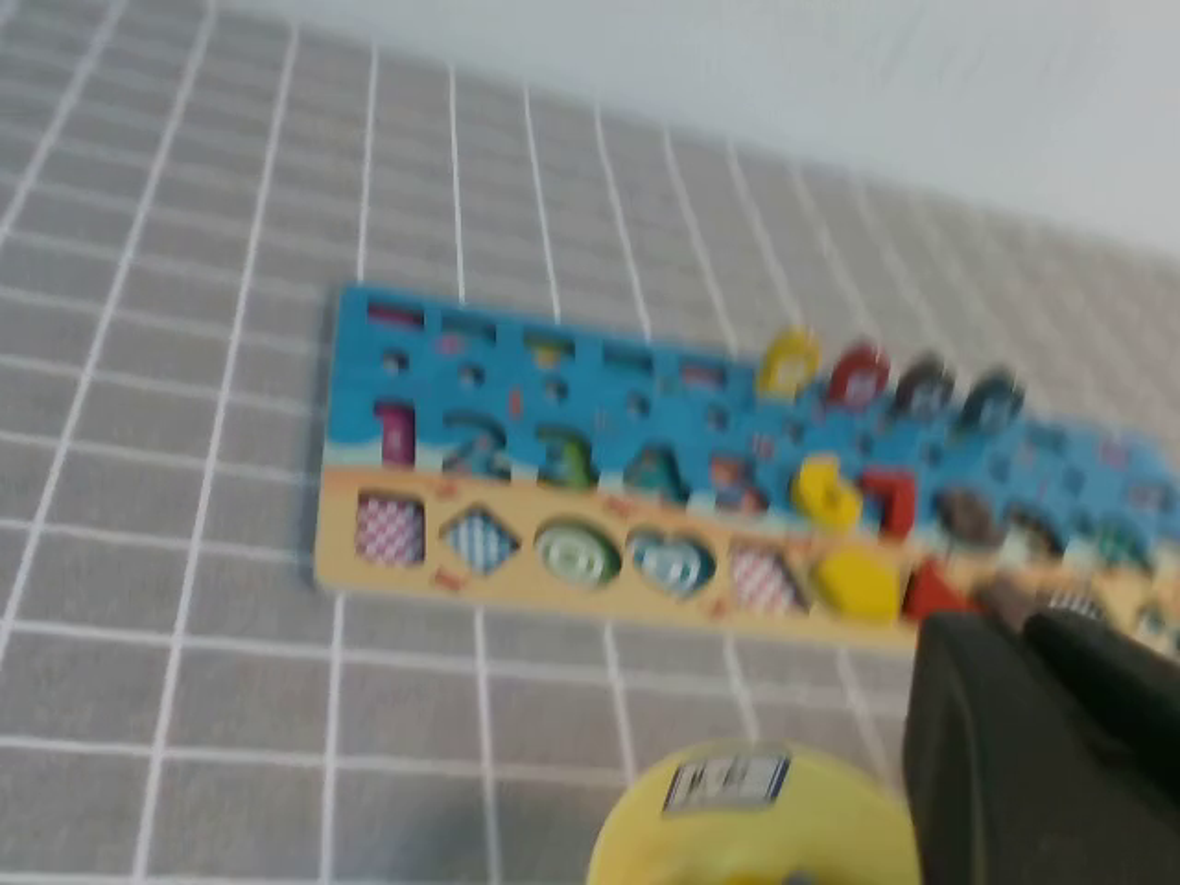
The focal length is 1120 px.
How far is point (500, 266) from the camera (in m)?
0.568
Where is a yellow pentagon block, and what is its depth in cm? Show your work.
Location: (854, 579)
Opposite edges: (813, 576), (900, 590)
Apparent span = sqrt((900 - 813)**2 + (590 - 576)**2) = 88 px
True span ~ 3.8 cm
Distance from the camera = focal length * true span / apparent span = 1120 * 3.8 / 88 = 48.4 cm
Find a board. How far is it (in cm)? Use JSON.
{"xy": [530, 461], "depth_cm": 45.9}
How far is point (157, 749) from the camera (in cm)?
32.4
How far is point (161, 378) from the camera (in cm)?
43.4
